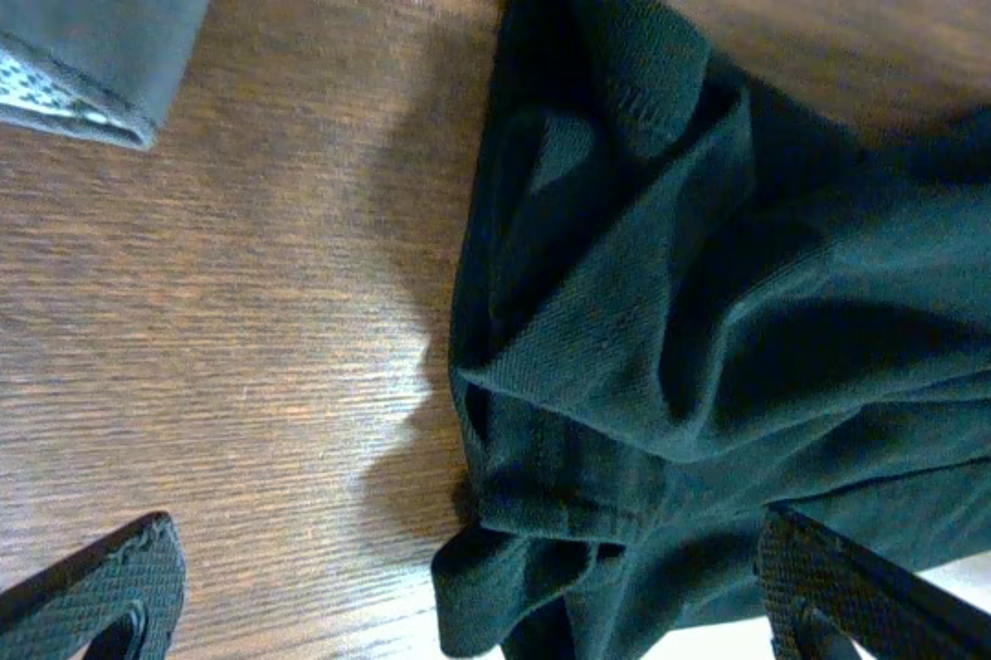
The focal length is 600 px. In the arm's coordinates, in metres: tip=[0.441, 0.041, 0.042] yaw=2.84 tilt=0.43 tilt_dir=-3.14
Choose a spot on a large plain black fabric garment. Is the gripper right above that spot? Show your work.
Large plain black fabric garment: at (861, 387)
Spot straight below the gripper: (382, 408)
Error right in the picture ~ 0.138 m
Error up in the picture ~ -0.009 m (measured in the arm's xy plane; from this camera angle, the point appears above the landing spot)
Picture right, in the arm's axes = (cos(yaw), sin(yaw)) = (cos(2.84), sin(2.84)) = (-0.955, 0.297)
Picture up, in the arm's axes = (-sin(yaw), cos(yaw)) = (-0.297, -0.955)
Move = error right * picture right + error up * picture up = 0.138 * (-0.955, 0.297) + (-0.009) * (-0.297, -0.955) = (-0.129, 0.050) m
Goal = tip + move = (0.441, 0.041) + (-0.129, 0.050) = (0.312, 0.091) m
Length of the move = sqrt((-0.129)**2 + 0.050**2) = 0.138 m
Lined up (within 0.02 m)? 0.138 >= 0.02, so no
